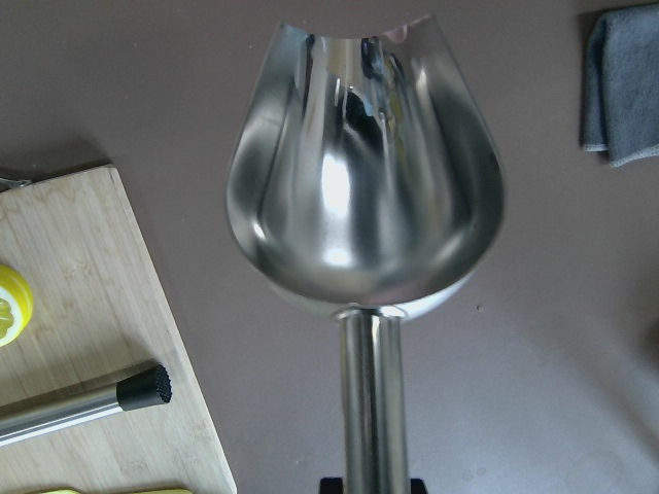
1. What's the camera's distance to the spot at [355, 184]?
13.2 centimeters
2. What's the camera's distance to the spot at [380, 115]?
13.4 centimeters
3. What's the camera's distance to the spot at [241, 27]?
35.6 centimeters
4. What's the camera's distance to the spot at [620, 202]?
43.9 centimeters
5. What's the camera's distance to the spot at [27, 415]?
37.8 centimeters
